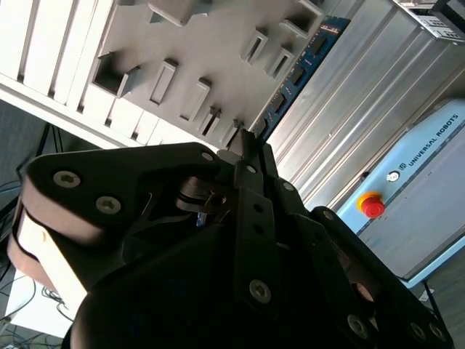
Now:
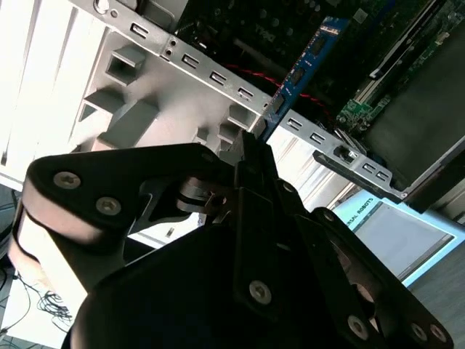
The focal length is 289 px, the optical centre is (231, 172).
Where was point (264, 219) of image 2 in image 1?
on the gripper
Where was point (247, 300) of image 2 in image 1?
on the gripper
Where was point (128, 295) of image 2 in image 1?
on the gripper
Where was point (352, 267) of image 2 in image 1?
on the gripper
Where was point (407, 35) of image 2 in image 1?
out of view
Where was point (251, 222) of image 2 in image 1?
on the gripper
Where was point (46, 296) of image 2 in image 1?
hidden
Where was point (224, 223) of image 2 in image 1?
on the gripper
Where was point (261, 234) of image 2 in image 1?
on the gripper
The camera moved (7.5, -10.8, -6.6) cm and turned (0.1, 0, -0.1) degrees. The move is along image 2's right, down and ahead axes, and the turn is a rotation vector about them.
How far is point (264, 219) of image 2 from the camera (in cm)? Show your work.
Same point in image 1: it moves with the camera, so can't triangulate
Depth by eye: about 9.3 cm
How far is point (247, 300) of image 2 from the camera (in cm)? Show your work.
Same point in image 1: it moves with the camera, so can't triangulate
Depth by eye: about 6.4 cm
